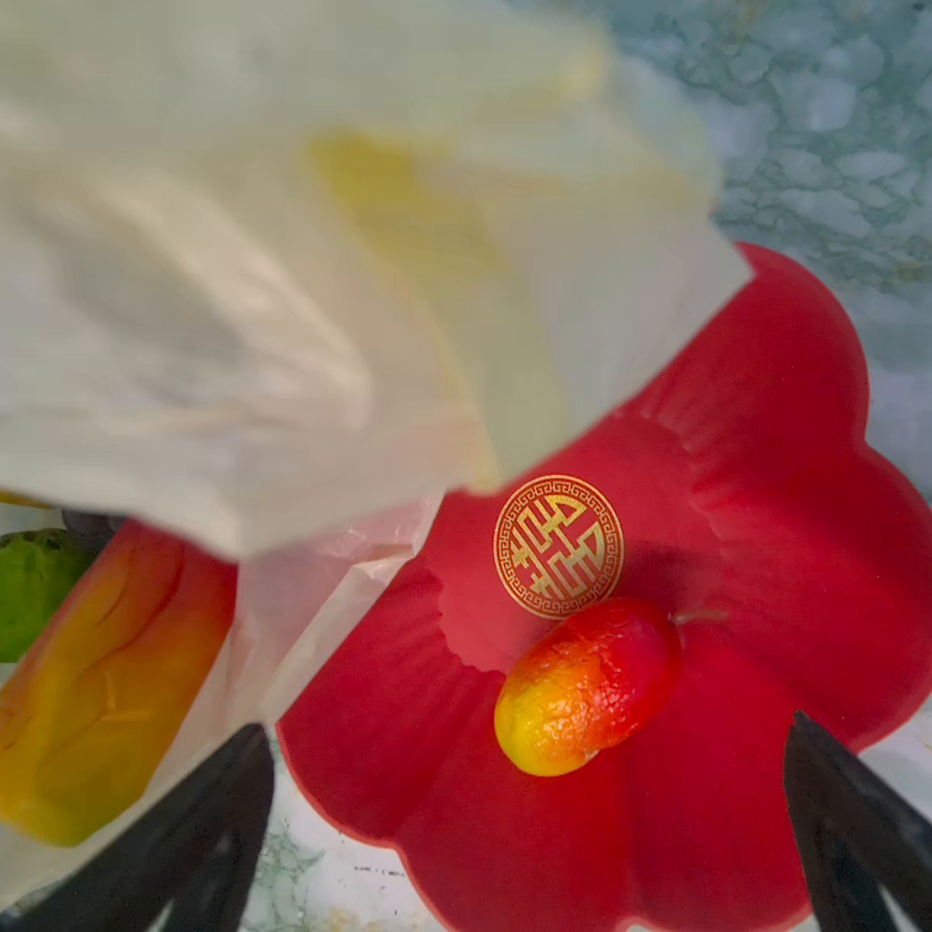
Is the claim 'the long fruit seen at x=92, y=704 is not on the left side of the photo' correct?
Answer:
no
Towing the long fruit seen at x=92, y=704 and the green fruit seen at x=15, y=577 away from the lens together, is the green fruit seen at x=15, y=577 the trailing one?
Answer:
no
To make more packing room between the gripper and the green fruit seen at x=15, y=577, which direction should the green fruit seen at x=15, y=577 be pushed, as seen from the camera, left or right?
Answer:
left
